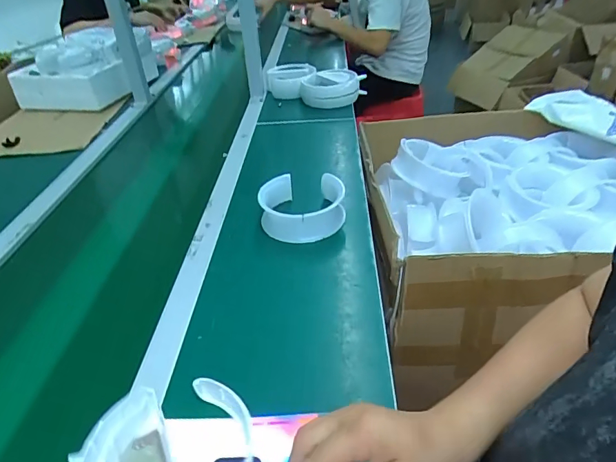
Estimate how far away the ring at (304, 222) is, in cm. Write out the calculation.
Opposite edges: (257, 196), (344, 196)
True span ~ 14.5 cm
Span in the image = 344 - 257 = 87 px
Focal length ~ 430 px
Depth = focal length * true span / span in the image = 430 * 14.5 / 87 = 71.7 cm
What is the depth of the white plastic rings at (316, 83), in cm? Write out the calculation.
Opposite edges: (266, 80), (366, 92)
True span ~ 28.6 cm
Span in the image = sqrt((366 - 266)**2 + (92 - 80)**2) = 101 px
Depth = focal length * true span / span in the image = 430 * 28.6 / 101 = 121.8 cm
